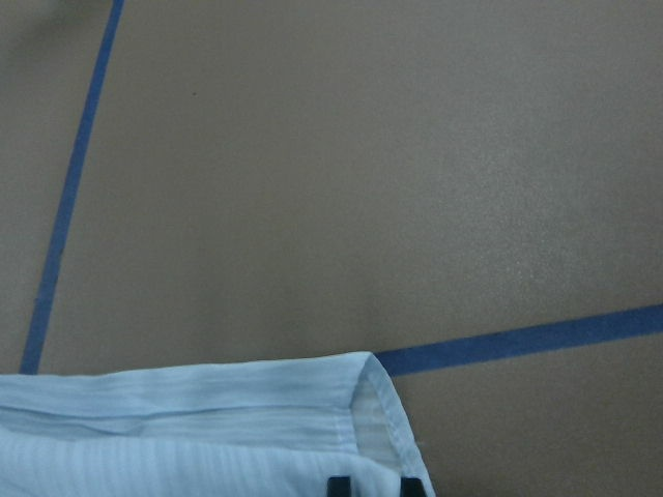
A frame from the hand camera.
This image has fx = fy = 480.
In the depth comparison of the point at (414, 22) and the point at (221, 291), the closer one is the point at (221, 291).
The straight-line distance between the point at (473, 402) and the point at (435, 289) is 4.6 centimetres.
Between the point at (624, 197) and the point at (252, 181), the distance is 16.9 centimetres.
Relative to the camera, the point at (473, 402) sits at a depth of 16.9 centimetres.
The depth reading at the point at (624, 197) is 19.5 centimetres.
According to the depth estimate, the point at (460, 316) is 18.5 centimetres from the camera.
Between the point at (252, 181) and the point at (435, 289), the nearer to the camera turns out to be the point at (435, 289).
